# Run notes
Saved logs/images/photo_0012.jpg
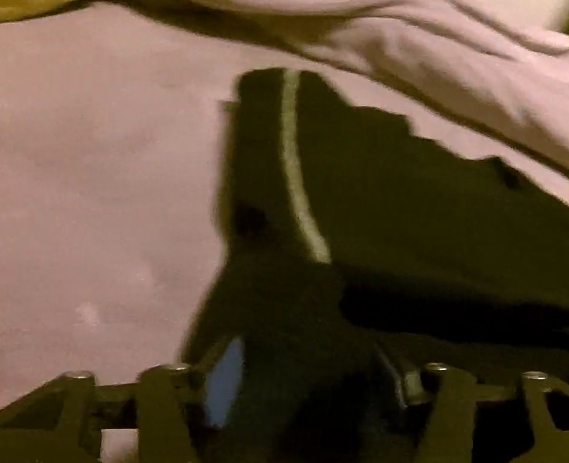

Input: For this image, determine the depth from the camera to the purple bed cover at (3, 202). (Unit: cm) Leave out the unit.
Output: 20.8
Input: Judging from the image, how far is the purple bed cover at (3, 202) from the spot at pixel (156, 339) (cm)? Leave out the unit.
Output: 11.6
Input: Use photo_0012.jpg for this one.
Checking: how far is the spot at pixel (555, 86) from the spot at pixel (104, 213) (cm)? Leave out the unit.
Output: 74.6
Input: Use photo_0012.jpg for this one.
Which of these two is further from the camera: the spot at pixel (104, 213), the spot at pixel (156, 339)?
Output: spot at pixel (104, 213)
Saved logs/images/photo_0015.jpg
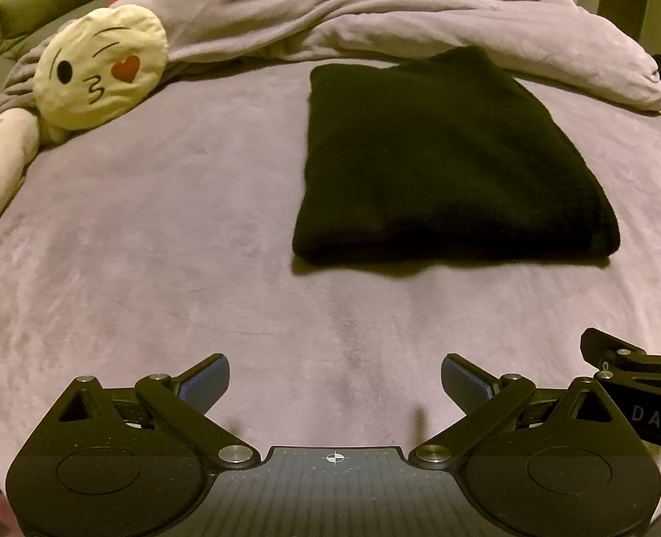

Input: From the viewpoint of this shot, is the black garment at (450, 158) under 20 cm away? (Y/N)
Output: N
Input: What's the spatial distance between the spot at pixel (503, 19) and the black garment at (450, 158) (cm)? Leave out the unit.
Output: 51.8
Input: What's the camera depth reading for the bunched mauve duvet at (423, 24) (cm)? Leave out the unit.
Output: 46.7
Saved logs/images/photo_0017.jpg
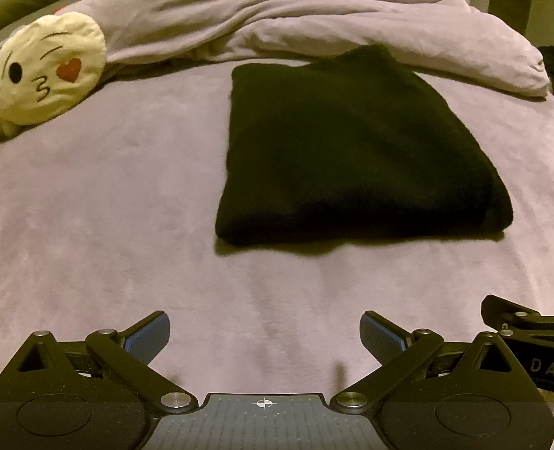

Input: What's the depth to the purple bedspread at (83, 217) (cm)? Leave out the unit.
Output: 28.8
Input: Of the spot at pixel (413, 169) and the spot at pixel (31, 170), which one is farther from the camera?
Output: spot at pixel (31, 170)
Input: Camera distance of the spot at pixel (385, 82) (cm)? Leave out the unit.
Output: 31.5
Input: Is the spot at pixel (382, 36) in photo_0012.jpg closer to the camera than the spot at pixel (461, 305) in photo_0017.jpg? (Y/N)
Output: N
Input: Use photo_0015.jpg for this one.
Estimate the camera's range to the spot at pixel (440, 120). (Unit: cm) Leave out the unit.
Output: 25.5
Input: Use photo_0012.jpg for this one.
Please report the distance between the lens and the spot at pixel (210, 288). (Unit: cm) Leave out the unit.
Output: 21.4
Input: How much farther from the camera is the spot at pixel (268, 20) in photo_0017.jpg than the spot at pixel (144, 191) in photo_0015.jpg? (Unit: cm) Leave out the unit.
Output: 17.7
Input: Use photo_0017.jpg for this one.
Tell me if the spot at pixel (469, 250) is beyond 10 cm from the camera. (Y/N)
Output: Y
